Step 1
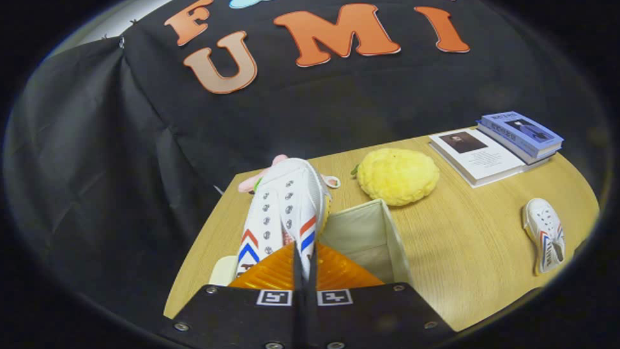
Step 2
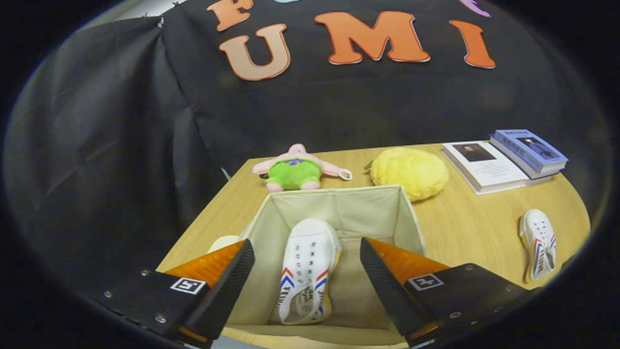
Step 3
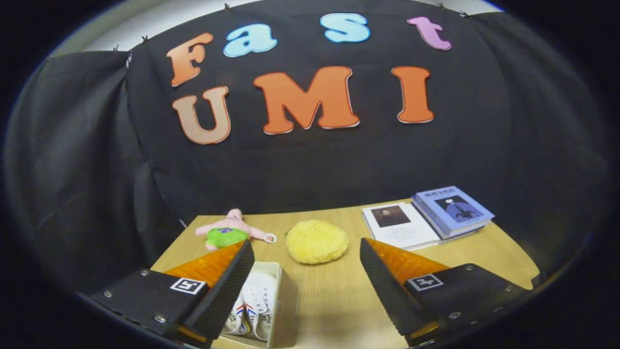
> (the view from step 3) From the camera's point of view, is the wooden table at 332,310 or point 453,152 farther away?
point 453,152
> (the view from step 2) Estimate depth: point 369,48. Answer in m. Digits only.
0.557
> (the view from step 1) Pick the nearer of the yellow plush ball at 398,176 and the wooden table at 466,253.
wooden table
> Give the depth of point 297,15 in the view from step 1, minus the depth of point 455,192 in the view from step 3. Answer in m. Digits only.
-0.198
